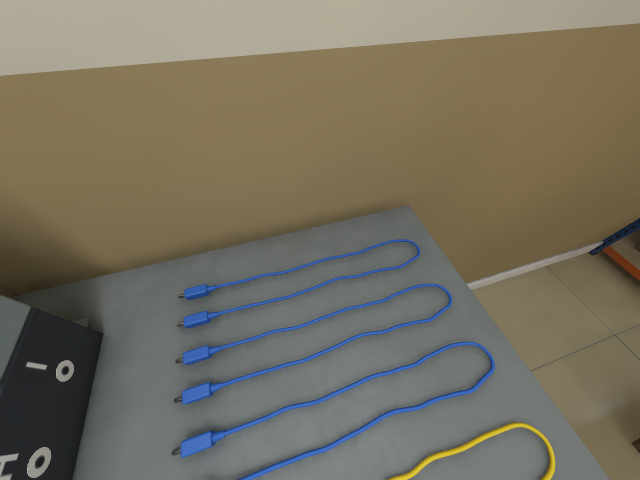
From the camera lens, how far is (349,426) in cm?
23.9

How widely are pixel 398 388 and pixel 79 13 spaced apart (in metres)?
0.417

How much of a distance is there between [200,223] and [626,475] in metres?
1.568

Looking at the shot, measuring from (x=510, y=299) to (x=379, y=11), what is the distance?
143.0 cm

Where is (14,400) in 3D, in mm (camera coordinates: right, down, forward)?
(-238, 125, 184)

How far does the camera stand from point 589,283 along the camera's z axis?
125.5 cm

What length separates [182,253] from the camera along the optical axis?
1.247 feet

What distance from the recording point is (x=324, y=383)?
0.855ft

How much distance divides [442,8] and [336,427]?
42.2 centimetres

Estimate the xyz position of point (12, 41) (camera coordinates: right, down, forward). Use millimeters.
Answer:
(-213, -137, 164)

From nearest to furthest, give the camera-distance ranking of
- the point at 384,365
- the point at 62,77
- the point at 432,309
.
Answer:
the point at 62,77 < the point at 384,365 < the point at 432,309

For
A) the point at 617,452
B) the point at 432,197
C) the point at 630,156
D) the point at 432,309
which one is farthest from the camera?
the point at 617,452

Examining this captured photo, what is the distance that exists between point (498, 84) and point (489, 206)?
342mm

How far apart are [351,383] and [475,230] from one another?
59.9cm

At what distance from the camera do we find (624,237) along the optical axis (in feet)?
4.315

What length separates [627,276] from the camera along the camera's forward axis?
1.284 metres

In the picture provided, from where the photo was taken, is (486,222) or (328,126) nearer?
(328,126)

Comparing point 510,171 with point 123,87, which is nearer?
point 123,87

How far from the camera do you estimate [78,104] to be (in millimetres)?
200

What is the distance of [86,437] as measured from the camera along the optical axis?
23.0 cm

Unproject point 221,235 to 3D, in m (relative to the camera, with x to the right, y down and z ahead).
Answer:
(-0.156, -0.007, 0.375)

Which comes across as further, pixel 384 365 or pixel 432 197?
pixel 432 197

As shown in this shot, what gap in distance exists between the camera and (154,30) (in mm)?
180
